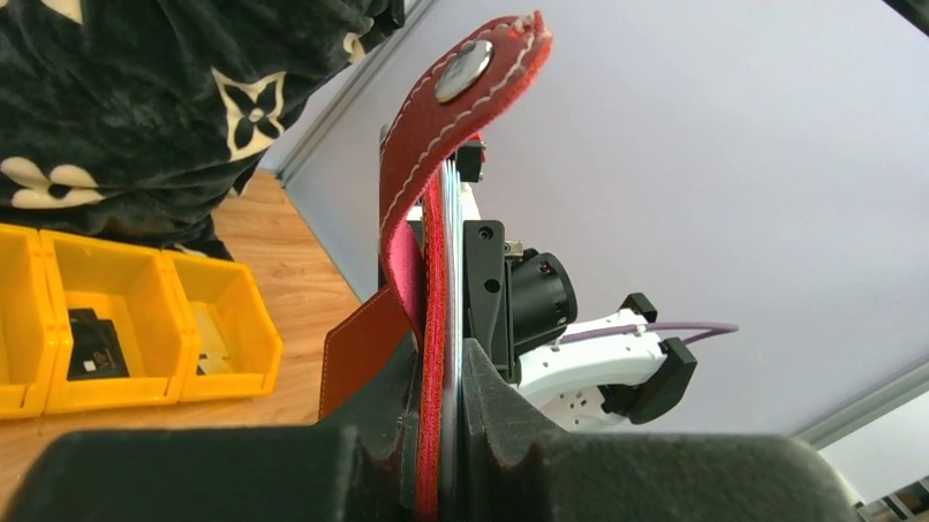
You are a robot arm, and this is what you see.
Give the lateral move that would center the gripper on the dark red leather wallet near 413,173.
Left by 0.6 cm.
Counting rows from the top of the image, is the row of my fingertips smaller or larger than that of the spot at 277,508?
Smaller.
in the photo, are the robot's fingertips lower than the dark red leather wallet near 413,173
Yes.
